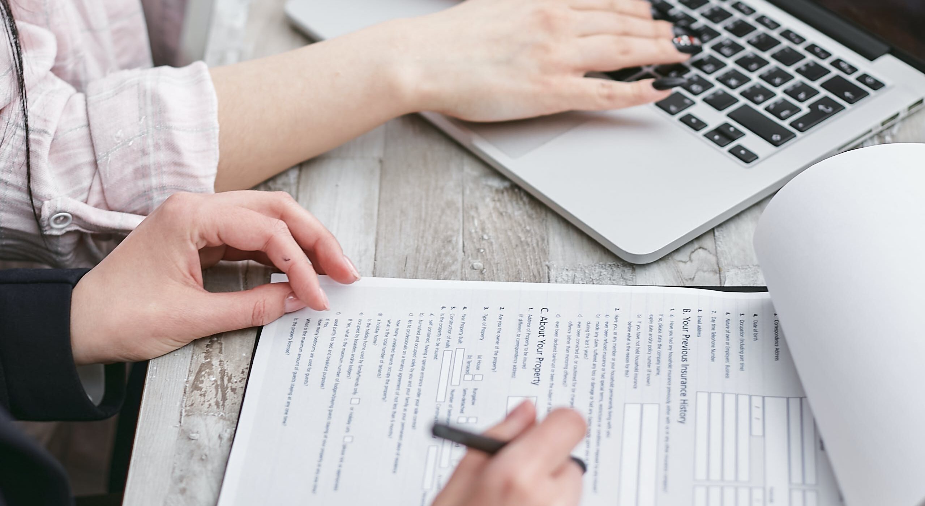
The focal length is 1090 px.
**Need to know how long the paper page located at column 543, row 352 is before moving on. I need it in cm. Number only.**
28.8

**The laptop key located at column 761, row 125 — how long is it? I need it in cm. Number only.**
3.9

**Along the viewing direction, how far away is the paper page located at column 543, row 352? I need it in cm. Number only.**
58.0

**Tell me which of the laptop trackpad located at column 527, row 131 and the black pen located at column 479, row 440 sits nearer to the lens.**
black pen

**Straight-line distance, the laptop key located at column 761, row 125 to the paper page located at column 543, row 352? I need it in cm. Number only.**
22.1

